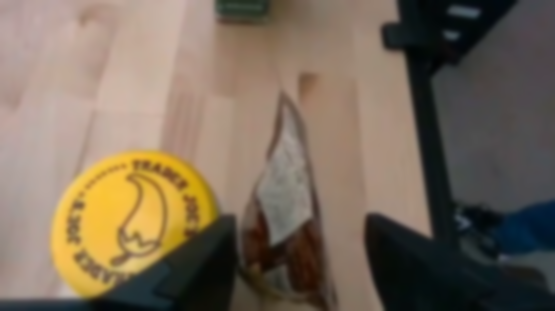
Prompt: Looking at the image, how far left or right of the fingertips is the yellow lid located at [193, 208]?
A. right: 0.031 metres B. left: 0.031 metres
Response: B

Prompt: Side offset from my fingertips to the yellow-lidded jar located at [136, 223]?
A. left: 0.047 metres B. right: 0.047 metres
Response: A

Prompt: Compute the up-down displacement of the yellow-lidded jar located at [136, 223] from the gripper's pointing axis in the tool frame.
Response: up: 0.008 metres

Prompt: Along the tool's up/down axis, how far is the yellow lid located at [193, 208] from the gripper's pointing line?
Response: up: 0.011 metres

